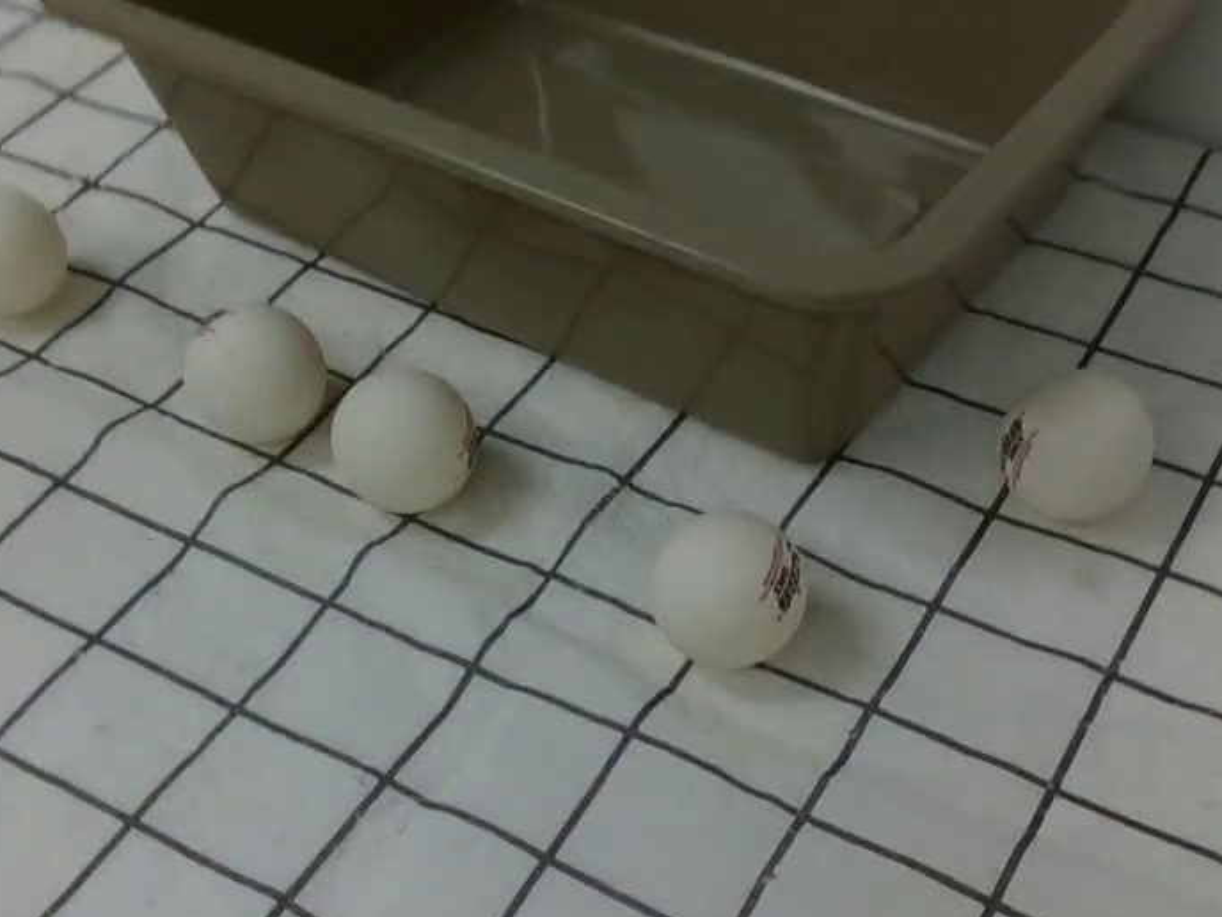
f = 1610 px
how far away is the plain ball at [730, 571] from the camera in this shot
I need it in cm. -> 39.1 centimeters
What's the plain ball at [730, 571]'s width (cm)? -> 3.8 centimeters
